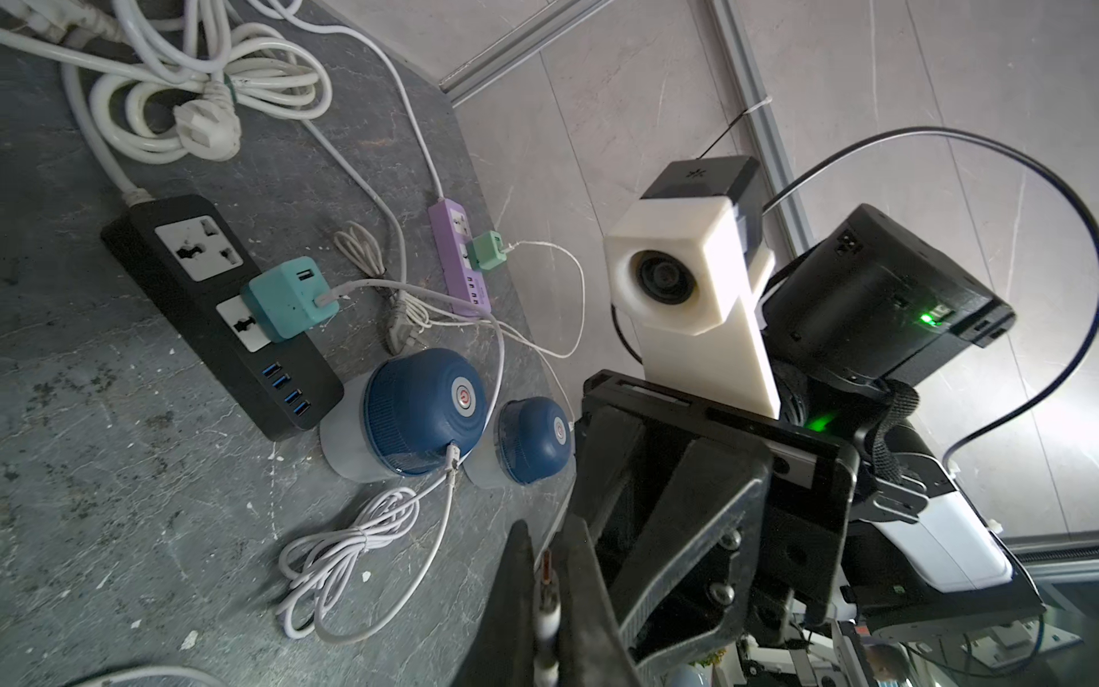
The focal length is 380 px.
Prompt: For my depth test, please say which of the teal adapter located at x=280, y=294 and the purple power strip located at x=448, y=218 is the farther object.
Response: purple power strip

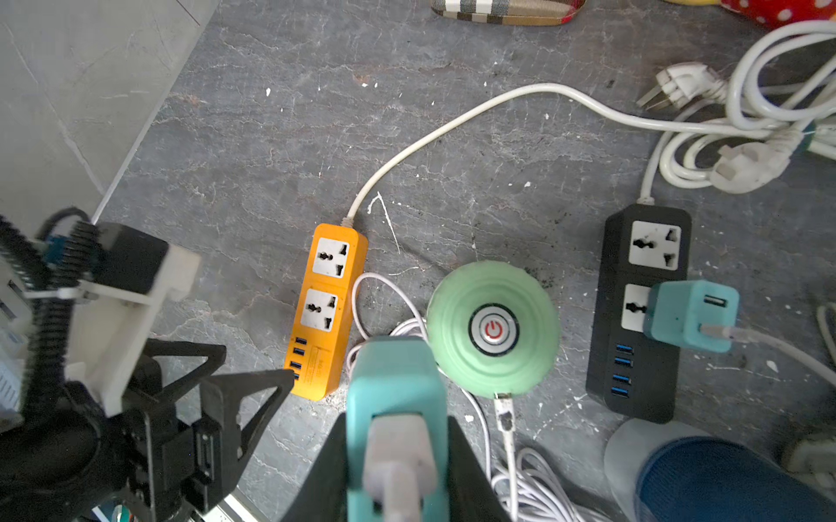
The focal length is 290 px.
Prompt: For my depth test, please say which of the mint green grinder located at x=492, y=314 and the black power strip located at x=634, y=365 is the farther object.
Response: black power strip

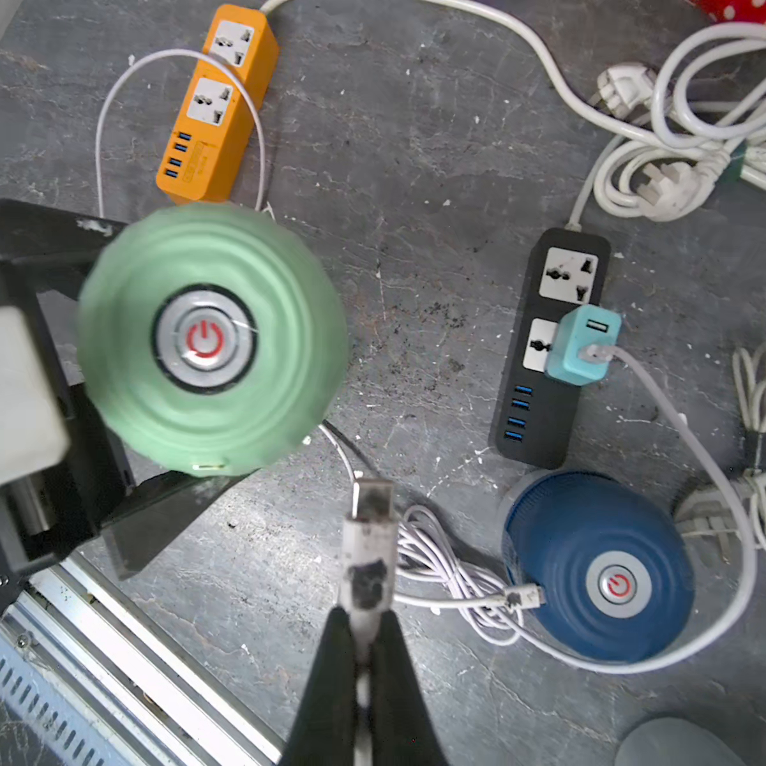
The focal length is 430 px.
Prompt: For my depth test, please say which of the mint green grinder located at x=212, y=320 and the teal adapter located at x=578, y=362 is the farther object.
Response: teal adapter

